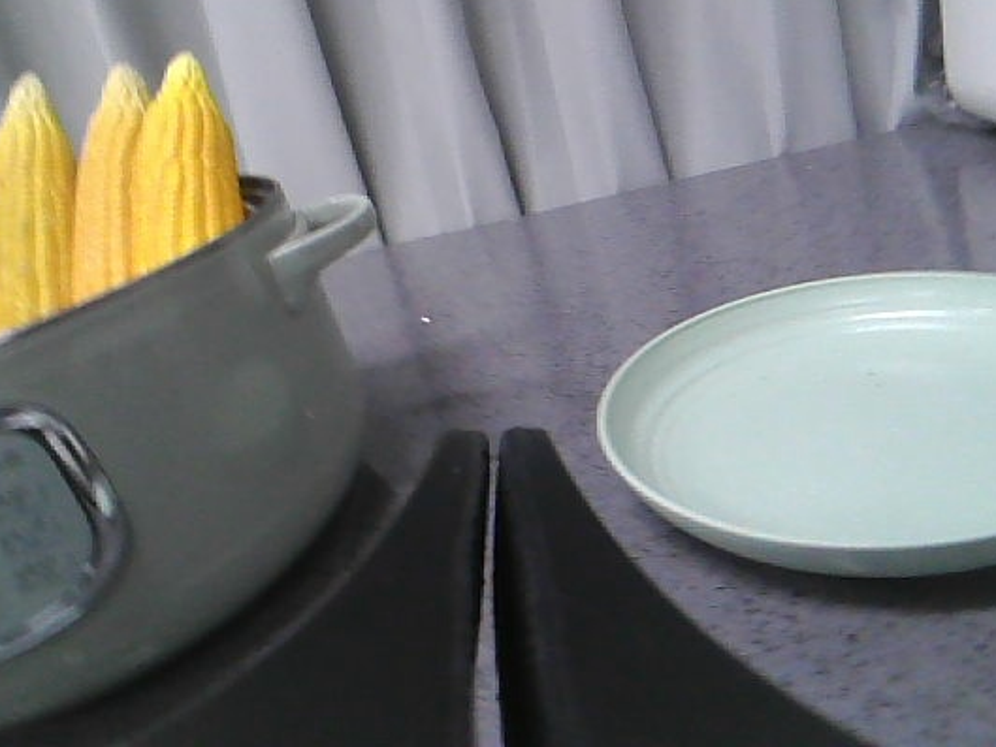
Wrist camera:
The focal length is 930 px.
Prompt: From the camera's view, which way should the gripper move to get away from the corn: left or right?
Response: right

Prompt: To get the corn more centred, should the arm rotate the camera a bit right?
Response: no

